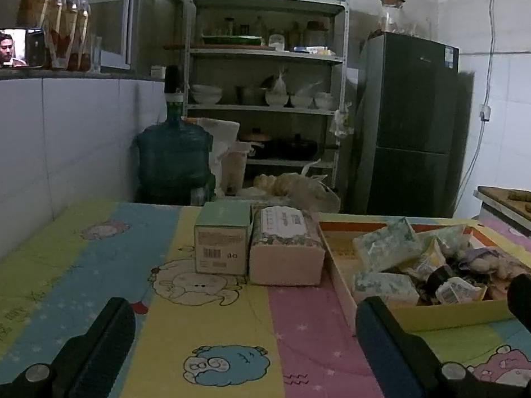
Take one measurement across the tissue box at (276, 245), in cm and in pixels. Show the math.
Physical size ≈ 8.4 cm
Endpoints: (250, 245), (324, 246)
Apparent size = √((324 - 250)² + (246 - 245)²) = 74 px
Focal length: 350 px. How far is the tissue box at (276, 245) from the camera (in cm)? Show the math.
Depth = focal length · physical size / apparent size = 350 · 8.4 / 74 = 39.7 cm
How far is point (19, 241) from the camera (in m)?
0.474
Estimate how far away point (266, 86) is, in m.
2.206
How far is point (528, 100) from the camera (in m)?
1.374
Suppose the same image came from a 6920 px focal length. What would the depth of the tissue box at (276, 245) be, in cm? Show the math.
Depth = focal length · physical size / apparent size = 6920 · 8.4 / 74 = 785.5 cm
